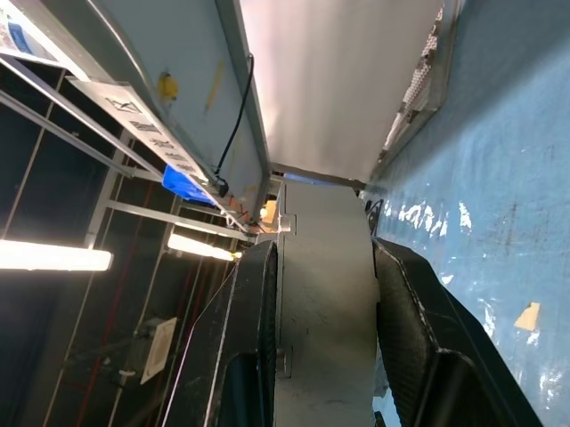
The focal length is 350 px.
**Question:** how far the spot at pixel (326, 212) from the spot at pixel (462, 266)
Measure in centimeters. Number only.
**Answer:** 38.6

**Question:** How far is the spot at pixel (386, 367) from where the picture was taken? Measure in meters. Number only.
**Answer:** 0.077

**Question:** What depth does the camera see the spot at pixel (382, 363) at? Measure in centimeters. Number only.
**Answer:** 8.7

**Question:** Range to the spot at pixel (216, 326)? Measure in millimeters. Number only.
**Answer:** 66

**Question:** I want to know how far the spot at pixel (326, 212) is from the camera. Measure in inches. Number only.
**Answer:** 4.0

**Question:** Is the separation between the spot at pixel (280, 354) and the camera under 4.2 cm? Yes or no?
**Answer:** No.

